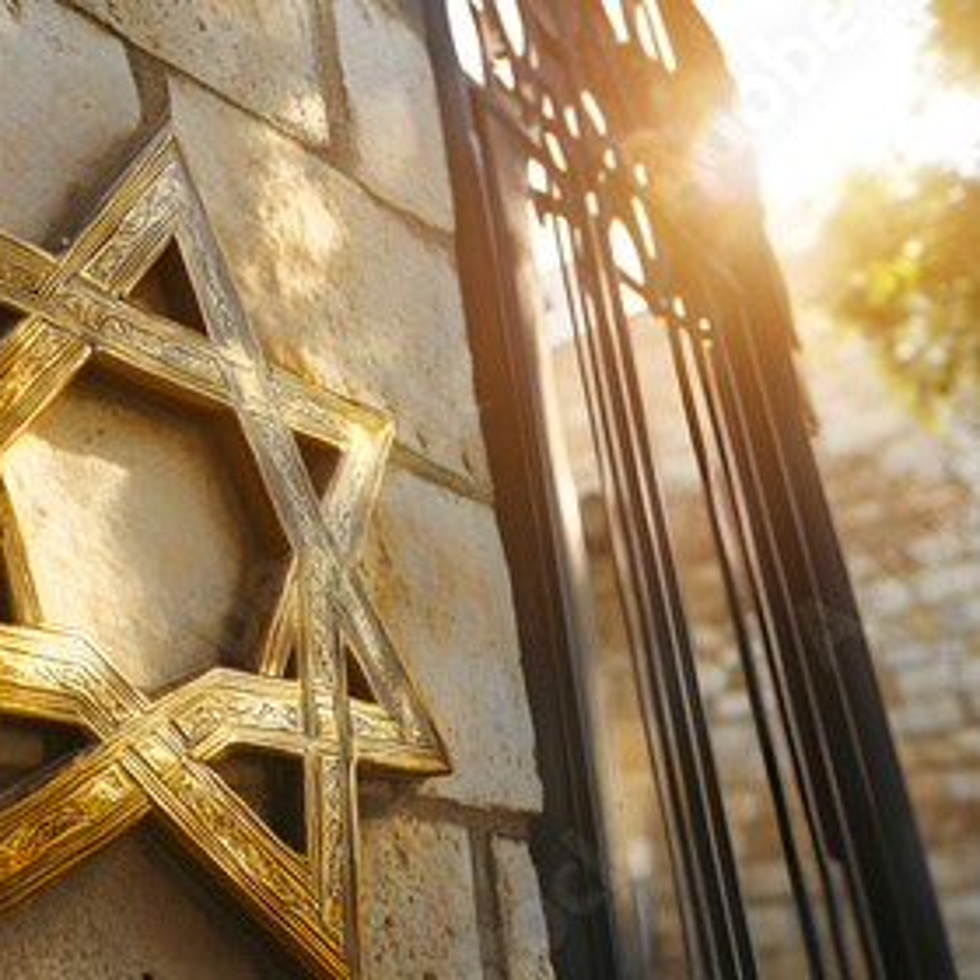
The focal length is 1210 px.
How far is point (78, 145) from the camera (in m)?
0.72
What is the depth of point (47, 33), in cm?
72.3
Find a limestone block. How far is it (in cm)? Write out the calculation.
Position in the image: (337, 281)
Edges: (173, 89), (484, 481)
Span in the image = sqrt((484 - 173)^2 + (481 - 89)^2) = 500 px
Real span ≈ 36.0 cm
Distance = focal length * real span / span in the image = 1210 * 36.0 / 500 = 87.1 cm
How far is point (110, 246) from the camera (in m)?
0.67
